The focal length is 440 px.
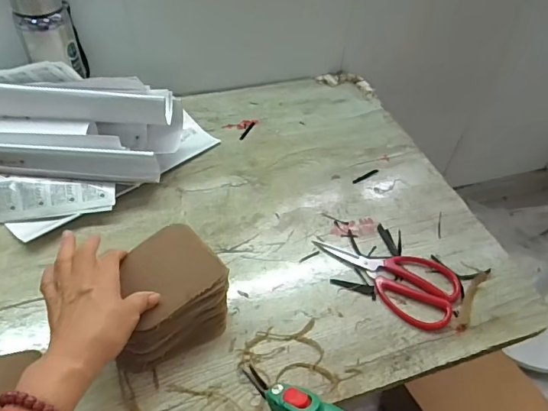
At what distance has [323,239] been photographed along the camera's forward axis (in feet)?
2.044

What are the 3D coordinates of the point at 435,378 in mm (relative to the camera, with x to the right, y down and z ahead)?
(322, 345, 885)

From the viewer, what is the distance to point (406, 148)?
0.777 metres

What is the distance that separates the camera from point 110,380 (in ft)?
1.539

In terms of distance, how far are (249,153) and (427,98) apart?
71.6cm

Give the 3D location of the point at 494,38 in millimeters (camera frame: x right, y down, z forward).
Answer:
(525, -397, 1054)

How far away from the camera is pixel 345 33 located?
2.992 ft

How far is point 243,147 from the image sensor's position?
75.6cm

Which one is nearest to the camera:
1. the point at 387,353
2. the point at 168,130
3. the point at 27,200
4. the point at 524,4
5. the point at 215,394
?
the point at 215,394

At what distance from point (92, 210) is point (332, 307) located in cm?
34.6

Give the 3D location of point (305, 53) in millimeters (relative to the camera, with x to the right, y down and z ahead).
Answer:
(64, -309, 902)

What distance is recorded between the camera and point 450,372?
880 mm

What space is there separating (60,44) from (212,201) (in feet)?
1.070

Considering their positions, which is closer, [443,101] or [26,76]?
[26,76]

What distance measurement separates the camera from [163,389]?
0.464 m

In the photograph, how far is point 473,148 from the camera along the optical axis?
4.208ft

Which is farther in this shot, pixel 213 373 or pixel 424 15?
pixel 424 15

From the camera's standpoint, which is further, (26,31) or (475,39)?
(475,39)

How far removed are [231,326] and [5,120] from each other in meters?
0.445

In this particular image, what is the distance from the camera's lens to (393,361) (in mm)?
502

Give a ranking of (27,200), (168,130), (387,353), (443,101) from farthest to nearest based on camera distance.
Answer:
(443,101), (168,130), (27,200), (387,353)

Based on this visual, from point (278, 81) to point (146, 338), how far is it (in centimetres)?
60.9

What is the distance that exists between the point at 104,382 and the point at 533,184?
156.7 cm
